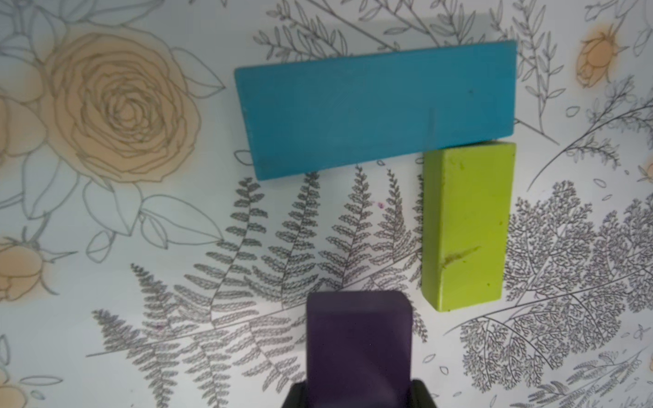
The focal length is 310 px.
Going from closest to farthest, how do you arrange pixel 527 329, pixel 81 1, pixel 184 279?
pixel 81 1
pixel 184 279
pixel 527 329

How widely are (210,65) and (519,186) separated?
0.125 metres

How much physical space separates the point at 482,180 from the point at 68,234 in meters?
0.135

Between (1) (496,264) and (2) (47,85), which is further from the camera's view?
(1) (496,264)

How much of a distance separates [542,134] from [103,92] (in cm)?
15.6

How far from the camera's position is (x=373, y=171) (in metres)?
0.114

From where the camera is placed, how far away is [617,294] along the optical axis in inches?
6.16

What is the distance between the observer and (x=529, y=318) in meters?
0.147

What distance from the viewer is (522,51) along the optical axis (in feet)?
0.377

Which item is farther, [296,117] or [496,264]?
[496,264]

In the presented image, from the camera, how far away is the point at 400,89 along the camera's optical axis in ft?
0.313

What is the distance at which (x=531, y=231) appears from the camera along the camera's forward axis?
135mm

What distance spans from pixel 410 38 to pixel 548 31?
0.188 ft

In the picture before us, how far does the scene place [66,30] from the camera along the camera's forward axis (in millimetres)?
90

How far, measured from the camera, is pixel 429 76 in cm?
9.6

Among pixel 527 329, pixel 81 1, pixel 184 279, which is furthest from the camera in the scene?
pixel 527 329

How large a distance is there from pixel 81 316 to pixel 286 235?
70 millimetres

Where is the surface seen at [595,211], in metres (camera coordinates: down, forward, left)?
(0.004, 0.140, -0.131)

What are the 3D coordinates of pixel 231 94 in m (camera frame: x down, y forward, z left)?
(-0.031, 0.100, 0.029)

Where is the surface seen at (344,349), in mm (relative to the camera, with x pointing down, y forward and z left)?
(36, 81, -5)

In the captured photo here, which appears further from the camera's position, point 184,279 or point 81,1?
point 184,279

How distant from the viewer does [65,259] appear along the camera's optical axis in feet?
0.335

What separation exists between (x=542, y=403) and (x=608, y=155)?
0.133 meters
